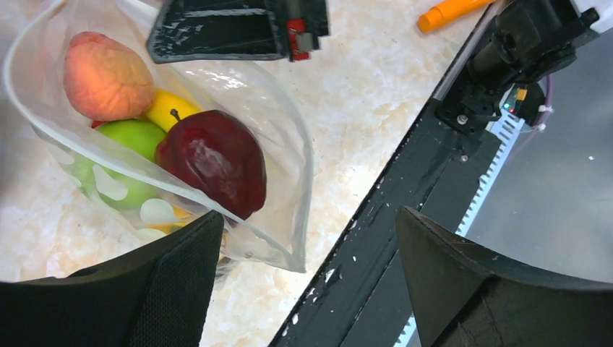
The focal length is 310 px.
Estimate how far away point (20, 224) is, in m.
0.326
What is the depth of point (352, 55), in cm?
42.3
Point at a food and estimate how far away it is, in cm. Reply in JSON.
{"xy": [109, 88], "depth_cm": 22.7}
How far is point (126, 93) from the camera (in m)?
0.236
